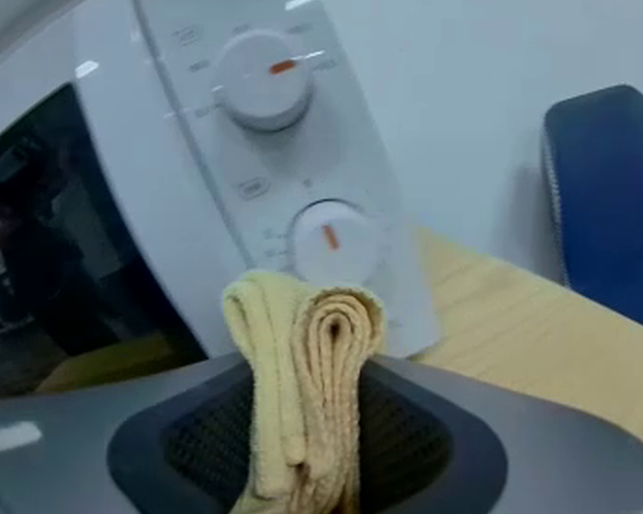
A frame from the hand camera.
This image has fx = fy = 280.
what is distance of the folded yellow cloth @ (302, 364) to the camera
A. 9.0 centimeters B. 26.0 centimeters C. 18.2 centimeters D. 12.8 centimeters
A
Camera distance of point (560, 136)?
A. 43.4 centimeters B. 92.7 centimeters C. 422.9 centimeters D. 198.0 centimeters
A
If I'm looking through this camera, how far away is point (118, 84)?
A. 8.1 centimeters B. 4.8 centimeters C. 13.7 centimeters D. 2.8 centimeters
A
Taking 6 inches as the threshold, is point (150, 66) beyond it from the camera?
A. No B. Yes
A
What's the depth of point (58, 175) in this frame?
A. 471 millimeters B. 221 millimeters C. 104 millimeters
C
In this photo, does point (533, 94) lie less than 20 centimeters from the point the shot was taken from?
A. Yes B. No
B
